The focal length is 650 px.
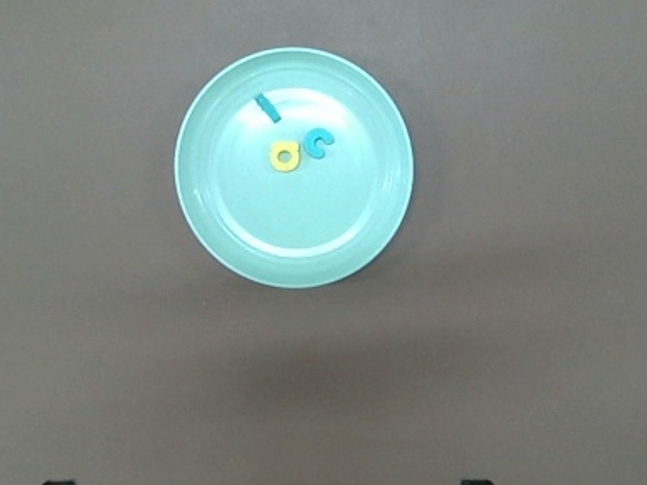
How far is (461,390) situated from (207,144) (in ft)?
1.025

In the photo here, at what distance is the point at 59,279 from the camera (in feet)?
1.897

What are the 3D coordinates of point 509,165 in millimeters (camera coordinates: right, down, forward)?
(157, -65, 551)

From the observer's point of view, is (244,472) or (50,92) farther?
(244,472)

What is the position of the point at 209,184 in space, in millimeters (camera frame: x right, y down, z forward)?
(-97, -49, 548)

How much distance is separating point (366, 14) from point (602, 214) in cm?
26.2

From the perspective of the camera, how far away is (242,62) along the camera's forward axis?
51.7 cm

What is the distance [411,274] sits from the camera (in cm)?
56.8

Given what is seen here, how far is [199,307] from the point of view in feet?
1.899

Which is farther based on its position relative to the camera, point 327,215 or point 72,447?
point 72,447

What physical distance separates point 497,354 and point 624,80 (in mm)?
255

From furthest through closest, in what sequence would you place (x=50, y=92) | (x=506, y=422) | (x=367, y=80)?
(x=506, y=422) → (x=50, y=92) → (x=367, y=80)

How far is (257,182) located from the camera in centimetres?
55.1

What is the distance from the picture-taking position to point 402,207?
53.8 centimetres

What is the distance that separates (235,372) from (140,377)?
0.089 metres

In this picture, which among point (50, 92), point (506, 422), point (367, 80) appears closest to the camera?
point (367, 80)

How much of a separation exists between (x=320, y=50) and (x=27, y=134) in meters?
0.265

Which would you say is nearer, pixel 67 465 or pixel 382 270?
pixel 382 270

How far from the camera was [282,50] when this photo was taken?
51.2 cm

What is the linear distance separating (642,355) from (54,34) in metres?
0.583

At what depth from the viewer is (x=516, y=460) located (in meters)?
0.593

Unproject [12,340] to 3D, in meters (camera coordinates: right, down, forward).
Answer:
(-0.288, 0.091, 0.589)

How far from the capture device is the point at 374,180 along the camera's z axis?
547 millimetres
